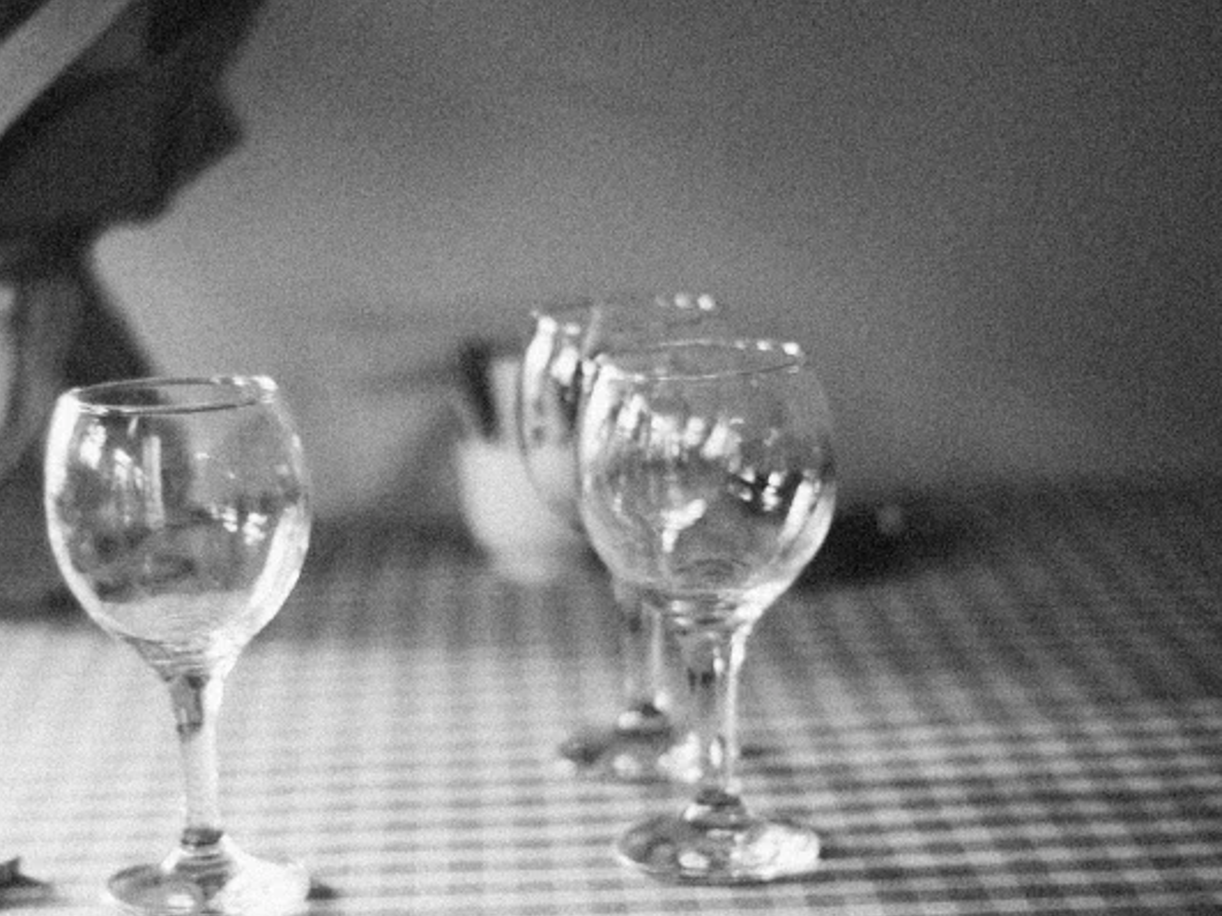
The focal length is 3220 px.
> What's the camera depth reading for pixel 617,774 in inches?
39.4
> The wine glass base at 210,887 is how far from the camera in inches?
35.2
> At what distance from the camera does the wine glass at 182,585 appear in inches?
34.6
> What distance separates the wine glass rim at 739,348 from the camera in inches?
38.3
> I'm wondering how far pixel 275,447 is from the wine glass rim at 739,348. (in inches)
6.6
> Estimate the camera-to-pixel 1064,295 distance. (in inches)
55.6
